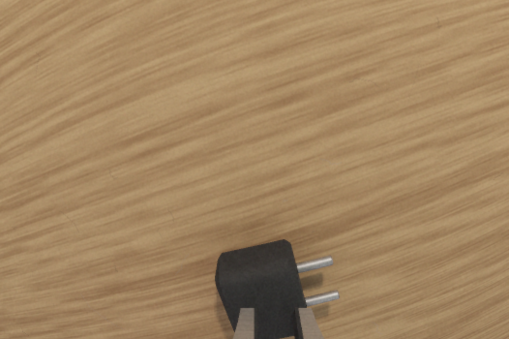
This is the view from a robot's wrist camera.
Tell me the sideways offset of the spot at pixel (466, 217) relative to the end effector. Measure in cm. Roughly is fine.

9 cm to the right

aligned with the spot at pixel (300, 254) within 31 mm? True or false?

true

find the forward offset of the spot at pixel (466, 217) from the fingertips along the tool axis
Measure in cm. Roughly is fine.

3 cm

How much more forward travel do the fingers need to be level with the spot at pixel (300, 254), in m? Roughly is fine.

0.03 m

